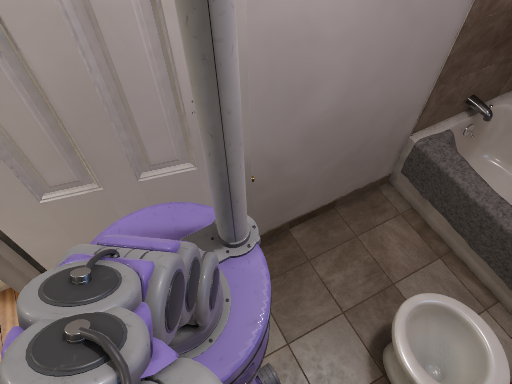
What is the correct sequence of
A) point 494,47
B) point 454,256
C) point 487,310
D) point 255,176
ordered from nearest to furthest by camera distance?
1. point 255,176
2. point 494,47
3. point 487,310
4. point 454,256

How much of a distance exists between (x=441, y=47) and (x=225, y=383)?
1487 millimetres

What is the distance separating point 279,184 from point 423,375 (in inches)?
35.36

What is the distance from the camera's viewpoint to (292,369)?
1.628 metres

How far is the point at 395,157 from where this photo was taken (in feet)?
6.646

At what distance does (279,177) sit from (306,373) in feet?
2.854

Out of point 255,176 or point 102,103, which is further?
point 255,176

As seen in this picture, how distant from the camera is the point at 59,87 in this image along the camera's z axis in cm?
71.2

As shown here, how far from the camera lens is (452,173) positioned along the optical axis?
5.712 feet

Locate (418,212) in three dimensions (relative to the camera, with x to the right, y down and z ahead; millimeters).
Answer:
(923, 116, 2088)

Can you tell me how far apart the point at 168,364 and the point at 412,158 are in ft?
6.308

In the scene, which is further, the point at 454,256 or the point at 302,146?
the point at 454,256

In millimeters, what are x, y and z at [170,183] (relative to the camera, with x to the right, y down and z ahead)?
(-239, -24, 1028)

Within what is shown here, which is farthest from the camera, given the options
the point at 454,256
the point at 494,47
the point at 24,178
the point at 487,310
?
the point at 454,256

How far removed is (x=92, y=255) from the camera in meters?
0.353

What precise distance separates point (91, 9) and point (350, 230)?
5.586 feet

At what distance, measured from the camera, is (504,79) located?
1935 mm

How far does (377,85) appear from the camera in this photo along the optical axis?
1.449 meters

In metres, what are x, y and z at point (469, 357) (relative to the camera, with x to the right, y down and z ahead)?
(0.798, 0.618, 1.374)

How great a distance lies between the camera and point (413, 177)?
1.980 meters

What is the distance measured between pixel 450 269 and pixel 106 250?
1.954m

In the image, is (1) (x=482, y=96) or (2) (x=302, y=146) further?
(1) (x=482, y=96)

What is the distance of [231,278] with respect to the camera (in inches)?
23.88
